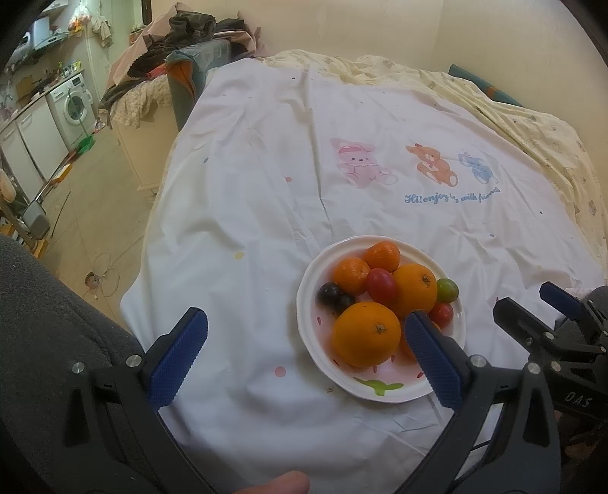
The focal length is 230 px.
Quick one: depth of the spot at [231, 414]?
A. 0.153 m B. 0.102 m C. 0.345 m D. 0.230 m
A.
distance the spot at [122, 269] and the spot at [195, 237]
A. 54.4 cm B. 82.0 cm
B.
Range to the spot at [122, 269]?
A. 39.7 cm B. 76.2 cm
B.
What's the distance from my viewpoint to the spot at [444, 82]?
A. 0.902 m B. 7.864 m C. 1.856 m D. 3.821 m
A.
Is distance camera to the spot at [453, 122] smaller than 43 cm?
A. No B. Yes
A.
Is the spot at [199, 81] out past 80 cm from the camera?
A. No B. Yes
A.
